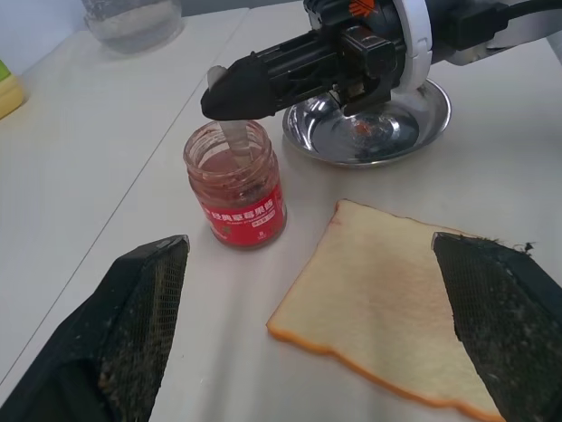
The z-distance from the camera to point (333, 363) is 0.19 metres.
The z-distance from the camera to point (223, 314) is 0.23 metres.
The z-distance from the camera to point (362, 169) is 0.29 metres.
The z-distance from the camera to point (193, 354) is 0.22 metres.
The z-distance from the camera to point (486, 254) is 0.08 metres.
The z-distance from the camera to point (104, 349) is 0.06 metres.
